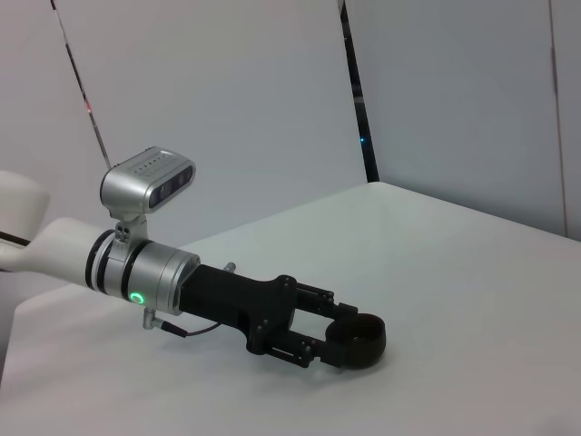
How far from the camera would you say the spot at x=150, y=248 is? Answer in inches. It's roughly 19.0 in from the lens.
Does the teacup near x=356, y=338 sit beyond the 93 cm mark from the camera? No.
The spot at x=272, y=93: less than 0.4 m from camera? No.
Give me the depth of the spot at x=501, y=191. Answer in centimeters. Close to 71.5 cm.
